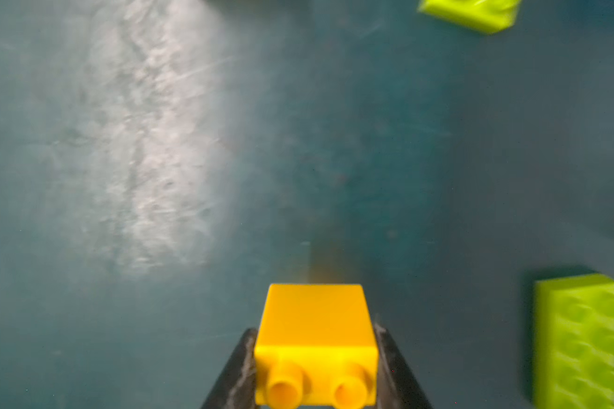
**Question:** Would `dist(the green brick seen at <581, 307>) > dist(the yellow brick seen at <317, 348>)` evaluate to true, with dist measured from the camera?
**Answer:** yes

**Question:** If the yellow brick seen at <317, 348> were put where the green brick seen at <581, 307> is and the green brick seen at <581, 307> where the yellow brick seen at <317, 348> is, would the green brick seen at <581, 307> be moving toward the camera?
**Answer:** yes

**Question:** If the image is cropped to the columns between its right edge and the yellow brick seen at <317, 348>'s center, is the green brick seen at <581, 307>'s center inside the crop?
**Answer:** yes

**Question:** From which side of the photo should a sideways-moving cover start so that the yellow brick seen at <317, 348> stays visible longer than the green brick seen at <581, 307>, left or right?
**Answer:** right

